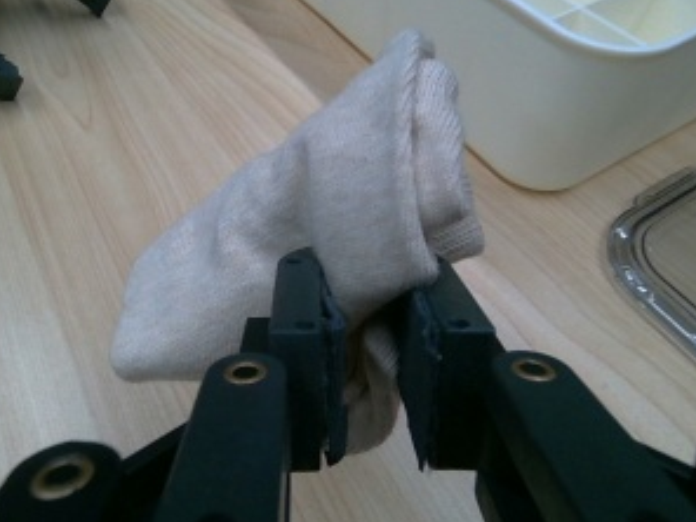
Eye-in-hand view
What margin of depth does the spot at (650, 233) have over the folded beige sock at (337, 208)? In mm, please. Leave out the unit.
132
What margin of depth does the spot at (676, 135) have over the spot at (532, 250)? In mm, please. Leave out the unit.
45
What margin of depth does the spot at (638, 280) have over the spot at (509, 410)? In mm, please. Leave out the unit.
142
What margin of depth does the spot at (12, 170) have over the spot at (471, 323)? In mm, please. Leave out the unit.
153
